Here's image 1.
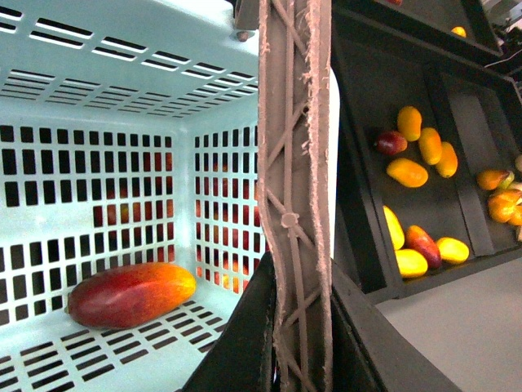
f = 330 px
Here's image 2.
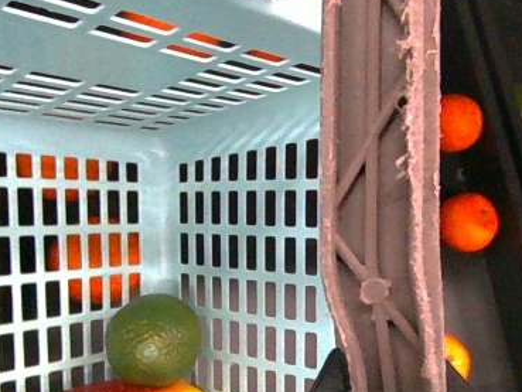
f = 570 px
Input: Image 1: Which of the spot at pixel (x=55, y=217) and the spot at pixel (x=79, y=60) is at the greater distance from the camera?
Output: the spot at pixel (x=55, y=217)
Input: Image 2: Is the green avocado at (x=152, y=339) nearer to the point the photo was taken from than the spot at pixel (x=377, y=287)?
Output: nope
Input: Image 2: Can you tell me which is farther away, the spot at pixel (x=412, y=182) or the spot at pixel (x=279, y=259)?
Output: the spot at pixel (x=279, y=259)
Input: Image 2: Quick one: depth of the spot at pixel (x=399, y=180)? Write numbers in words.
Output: eight centimetres
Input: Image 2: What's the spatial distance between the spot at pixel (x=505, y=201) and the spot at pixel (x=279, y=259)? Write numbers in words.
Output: forty-six centimetres
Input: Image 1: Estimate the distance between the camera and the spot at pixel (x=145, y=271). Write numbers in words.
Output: thirty-two centimetres
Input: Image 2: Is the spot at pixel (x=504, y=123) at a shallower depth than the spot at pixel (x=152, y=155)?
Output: nope
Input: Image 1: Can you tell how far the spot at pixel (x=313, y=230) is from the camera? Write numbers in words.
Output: seven centimetres
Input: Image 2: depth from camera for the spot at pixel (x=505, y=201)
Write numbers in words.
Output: sixty-eight centimetres
